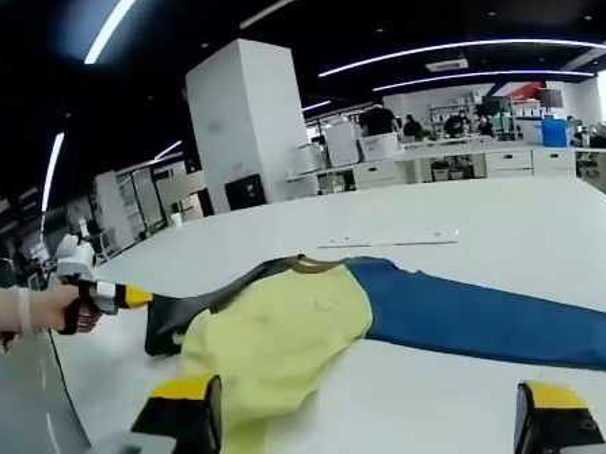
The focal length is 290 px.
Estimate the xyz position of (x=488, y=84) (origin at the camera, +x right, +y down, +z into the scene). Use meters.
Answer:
(3.648, -3.124, 4.513)

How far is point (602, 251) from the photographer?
25.8 centimetres

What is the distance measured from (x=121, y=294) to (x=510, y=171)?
2.41m

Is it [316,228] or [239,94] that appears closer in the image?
[316,228]

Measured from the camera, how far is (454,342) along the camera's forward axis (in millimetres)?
235

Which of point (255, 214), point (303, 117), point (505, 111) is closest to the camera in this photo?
point (255, 214)

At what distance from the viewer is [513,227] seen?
441mm

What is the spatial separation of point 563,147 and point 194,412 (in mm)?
2626

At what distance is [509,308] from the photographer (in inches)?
9.73

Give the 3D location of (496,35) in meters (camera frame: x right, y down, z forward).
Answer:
(2.969, -3.377, 3.188)

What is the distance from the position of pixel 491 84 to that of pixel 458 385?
254.80 inches

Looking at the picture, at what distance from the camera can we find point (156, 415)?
0.228 feet

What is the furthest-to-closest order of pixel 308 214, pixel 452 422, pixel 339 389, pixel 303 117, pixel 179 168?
pixel 179 168 > pixel 303 117 > pixel 308 214 > pixel 339 389 > pixel 452 422

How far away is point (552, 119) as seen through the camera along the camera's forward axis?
60.59 inches

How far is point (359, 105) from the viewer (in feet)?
18.50

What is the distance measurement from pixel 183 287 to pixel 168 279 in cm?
13.4

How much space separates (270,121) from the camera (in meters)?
3.01

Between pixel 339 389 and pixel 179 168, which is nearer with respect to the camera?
pixel 339 389

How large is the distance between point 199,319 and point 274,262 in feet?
0.78

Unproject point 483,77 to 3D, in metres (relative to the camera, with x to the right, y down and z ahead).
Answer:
(3.530, -3.268, 4.520)

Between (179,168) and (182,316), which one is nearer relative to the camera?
(182,316)

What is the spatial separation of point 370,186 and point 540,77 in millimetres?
5165

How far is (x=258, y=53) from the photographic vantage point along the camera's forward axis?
2878 mm
